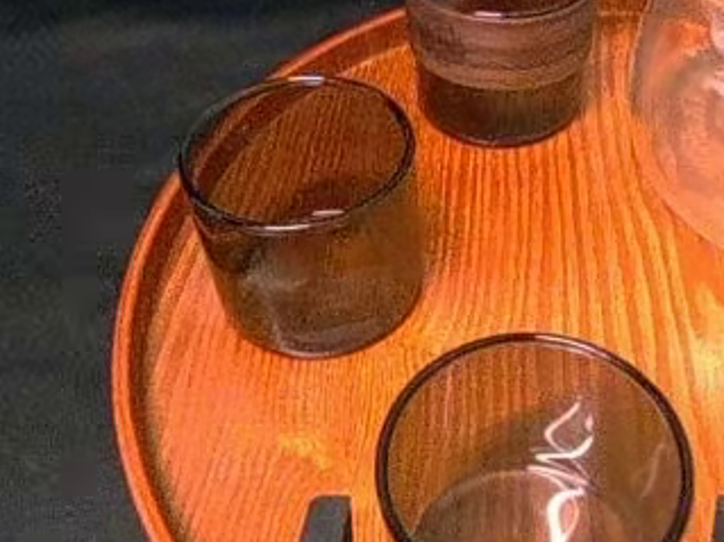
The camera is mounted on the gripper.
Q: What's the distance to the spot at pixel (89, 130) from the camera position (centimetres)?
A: Approximately 37.4 cm.
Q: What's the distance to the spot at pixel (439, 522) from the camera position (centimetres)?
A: Approximately 23.6 cm.
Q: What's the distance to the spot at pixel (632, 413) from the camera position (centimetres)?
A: Approximately 19.7 cm.
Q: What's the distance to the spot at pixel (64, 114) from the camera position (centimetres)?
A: Approximately 38.4 cm.
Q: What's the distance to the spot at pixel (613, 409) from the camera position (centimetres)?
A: Approximately 20.1 cm.
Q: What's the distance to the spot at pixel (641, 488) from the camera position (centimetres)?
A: Approximately 20.0 cm.
